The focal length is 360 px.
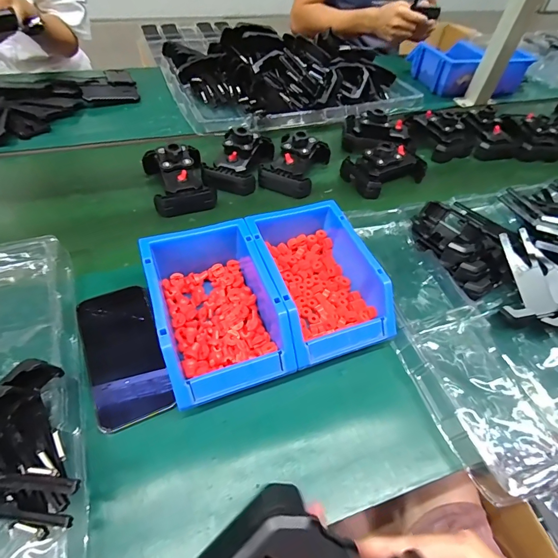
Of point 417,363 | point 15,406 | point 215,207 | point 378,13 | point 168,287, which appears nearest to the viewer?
point 15,406

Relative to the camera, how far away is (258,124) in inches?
28.31

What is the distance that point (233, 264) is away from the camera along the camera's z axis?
46.7 centimetres

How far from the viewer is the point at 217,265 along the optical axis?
0.461 metres

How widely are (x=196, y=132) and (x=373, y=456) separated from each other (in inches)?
24.06

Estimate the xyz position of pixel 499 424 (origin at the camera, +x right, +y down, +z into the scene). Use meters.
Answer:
(0.228, 0.150, 0.376)

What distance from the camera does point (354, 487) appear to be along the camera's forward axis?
336mm

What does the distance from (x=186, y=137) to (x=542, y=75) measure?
971mm

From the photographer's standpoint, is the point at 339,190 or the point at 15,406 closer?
the point at 15,406

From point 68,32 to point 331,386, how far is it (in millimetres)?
1136

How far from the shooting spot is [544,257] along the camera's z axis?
469 millimetres

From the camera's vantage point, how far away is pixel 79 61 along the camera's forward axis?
117.1 centimetres

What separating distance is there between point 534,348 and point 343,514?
309 mm

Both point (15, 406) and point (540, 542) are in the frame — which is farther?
point (540, 542)

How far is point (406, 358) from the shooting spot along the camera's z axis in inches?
15.87

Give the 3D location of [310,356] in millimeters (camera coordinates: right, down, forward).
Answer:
(33, 80, 375)

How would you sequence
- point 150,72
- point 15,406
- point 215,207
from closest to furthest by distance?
point 15,406, point 215,207, point 150,72

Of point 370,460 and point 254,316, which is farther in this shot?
point 254,316

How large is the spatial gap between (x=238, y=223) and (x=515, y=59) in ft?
3.002

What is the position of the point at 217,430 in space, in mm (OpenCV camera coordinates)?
(-60, 150, 360)

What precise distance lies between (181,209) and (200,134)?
219 mm

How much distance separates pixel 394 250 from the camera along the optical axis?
0.512 meters

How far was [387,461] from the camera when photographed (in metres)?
0.354
